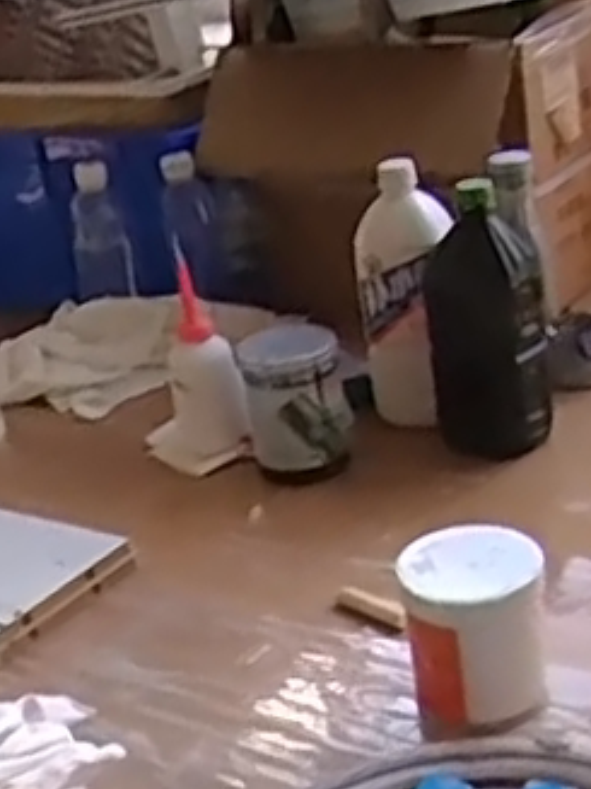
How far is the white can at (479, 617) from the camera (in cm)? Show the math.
Edges: (469, 524), (469, 732)
True size ≈ 12.3 cm
Apparent size = 732 − 524 = 208 px
Focal length ≈ 1370 px
Depth = focal length × true size ÷ apparent size = 1370 × 12.3 ÷ 208 = 81.0 cm
